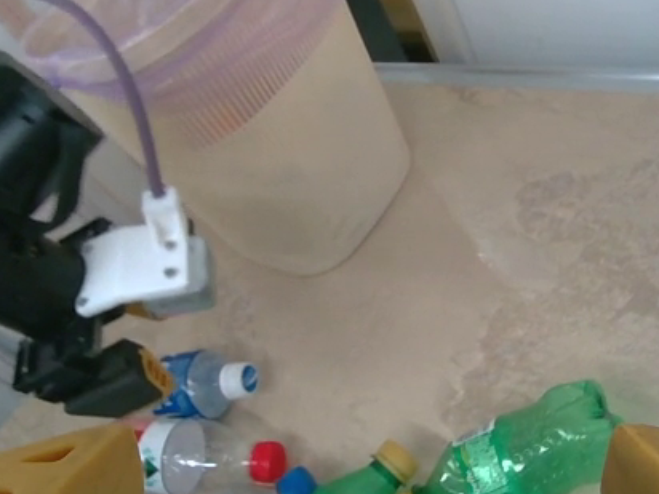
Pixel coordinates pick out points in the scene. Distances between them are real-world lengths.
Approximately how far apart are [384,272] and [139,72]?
289mm

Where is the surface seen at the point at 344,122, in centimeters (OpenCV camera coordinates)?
(1.5, -11.6, 58.4)

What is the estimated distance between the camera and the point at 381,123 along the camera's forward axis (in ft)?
2.084

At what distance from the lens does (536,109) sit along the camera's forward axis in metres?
0.654

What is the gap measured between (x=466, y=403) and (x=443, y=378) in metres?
0.031

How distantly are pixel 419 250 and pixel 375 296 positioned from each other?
63mm

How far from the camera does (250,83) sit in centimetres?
49.8

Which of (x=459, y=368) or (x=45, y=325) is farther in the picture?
(x=459, y=368)

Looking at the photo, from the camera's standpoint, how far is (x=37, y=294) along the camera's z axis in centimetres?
36.4

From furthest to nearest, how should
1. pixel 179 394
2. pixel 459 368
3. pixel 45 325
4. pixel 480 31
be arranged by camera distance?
pixel 480 31 > pixel 179 394 > pixel 459 368 > pixel 45 325

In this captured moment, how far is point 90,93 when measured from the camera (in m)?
0.501

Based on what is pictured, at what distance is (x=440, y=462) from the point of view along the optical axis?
423 mm

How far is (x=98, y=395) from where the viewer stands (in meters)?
0.397

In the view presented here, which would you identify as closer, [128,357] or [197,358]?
[128,357]

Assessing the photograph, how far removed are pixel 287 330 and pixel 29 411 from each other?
33.9 cm

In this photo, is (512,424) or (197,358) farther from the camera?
(197,358)

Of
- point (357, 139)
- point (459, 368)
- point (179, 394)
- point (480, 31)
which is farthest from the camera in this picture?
point (480, 31)

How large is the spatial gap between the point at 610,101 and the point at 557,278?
21.7 centimetres

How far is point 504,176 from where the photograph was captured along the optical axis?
61.6 centimetres

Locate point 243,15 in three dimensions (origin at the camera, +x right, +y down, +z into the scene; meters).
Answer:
(-0.064, -0.173, 0.469)

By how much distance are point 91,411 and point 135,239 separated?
115 mm

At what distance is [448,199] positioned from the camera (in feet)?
2.078

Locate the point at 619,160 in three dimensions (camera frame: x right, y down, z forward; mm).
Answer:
(266, -79, 559)
